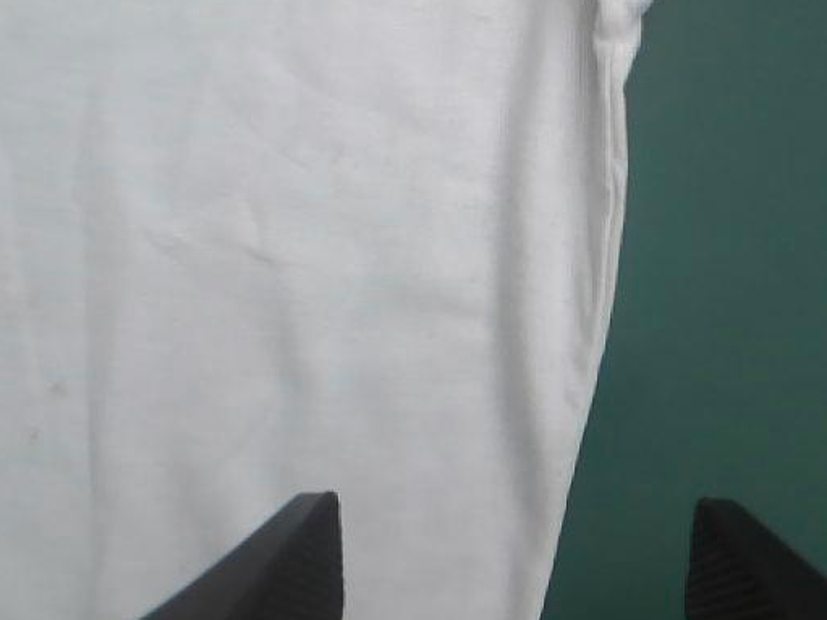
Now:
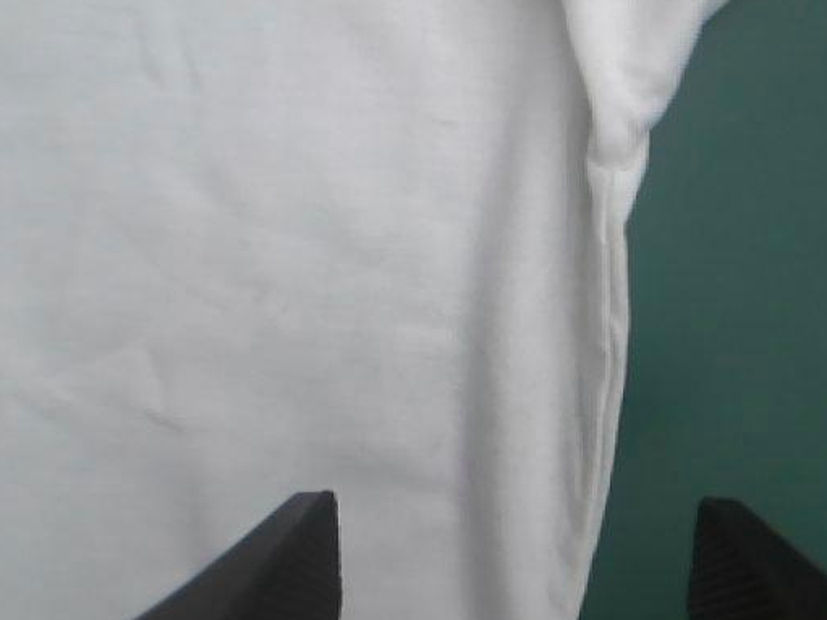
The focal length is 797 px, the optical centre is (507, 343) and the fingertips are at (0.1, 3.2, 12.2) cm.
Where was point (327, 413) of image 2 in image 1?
[387, 252]
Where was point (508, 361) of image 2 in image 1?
[532, 203]
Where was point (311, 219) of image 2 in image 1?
[376, 94]
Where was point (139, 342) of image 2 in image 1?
[241, 192]
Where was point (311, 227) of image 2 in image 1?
[376, 101]
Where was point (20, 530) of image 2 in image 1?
[145, 344]
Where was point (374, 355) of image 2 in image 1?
[425, 204]
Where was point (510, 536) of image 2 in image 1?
[533, 348]
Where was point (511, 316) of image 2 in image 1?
[534, 166]
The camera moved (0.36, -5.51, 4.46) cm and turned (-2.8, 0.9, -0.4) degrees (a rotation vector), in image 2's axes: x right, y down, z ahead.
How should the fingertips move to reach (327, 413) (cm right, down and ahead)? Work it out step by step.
Match in image 1: (387, 252)
Lens distortion: small
Corrected for the turn = (387, 252) rotated by (2.8, -0.9, 0.4) degrees = (374, 211)
Parallax in y = 211 - 413 = -202 px
Pixels from centre = 211 - 343 = -132 px
Depth = (focal length * move down - pixels from centre * move ahead) / parallax = (797 * (-5.51) - (-132) * 4.46) / (-202) = (-4391.47 - (-588.72)) / (-202) = -3802.75 / (-202) = 18.8 cm
Right of the camera = (x - centre x) * depth / focal length = (327 - 507) * 18.8 / 797 = -4.2 cm
Down from the camera = (y - centre y) * depth / focal length = (413 - 343) * 18.8 / 797 = 1.7 cm
From the fingertips = (right, down, depth) - fingertips = (-4.2, 1.7, 18.8) - (0.1, 3.2, 12.2) = (-4.3, -1.5, 6.6) cm
Between the fingers? no
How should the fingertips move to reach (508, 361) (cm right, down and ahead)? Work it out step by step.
Match in image 1: (532, 203)
Lens distortion: small
Corrected for the turn = (532, 203) rotated by (2.8, -0.9, 0.4) degrees = (521, 163)
Parallax in y = 163 - 361 = -198 px
Pixels from centre = 163 - 343 = -180 px
Depth = (focal length * move down - pixels from centre * move ahead) / parallax = (797 * (-5.51) - (-180) * 4.46) / (-198) = (-4391.47 - (-802.8)) / (-198) = -3588.67 / (-198) = 18.1 cm
Right of the camera = (x - centre x) * depth / focal length = (508 - 507) * 18.1 / 797 = 0.0 cm
Down from the camera = (y - centre y) * depth / focal length = (361 - 343) * 18.1 / 797 = 0.4 cm
From the fingertips = (right, down, depth) - fingertips = (0.0, 0.4, 18.1) - (0.1, 3.2, 12.2) = (-0.1, -2.8, 5.9) cm
Between the fingers? no
